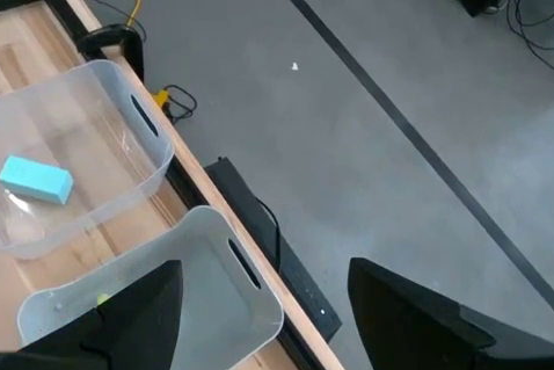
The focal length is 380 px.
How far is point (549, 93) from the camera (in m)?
2.118
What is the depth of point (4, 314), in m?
0.365
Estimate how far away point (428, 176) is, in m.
1.690
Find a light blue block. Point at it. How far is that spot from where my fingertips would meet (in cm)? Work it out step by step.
Where the fingertips would meet: at (270, 274), depth ~ 10.9 cm
Light blue block: at (30, 179), depth ~ 38.2 cm
Forward = object depth - fingertip depth = 38.2 - 10.9 = 27.3 cm
Right of the fingertips ~ -21.8 cm
Down from the fingertips ~ -5.0 cm
Total distance = sqrt(forward**2 + right**2 + down**2) = sqrt(27.3**2 + (-21.8)**2 + (-5.0)**2) = 35.3 cm
